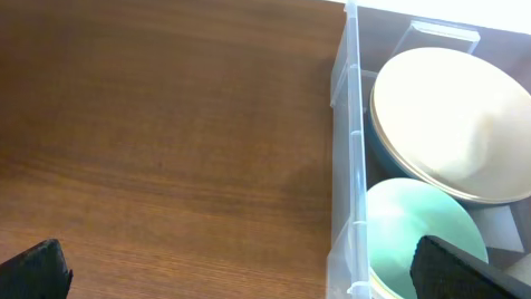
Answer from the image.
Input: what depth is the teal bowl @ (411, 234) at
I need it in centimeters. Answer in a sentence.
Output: I'd say 37.7 cm.
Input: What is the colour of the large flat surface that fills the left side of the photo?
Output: Brown.
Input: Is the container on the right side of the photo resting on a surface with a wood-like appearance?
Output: Yes, it is.
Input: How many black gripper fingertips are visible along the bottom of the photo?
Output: There are two black gripper fingertips visible.
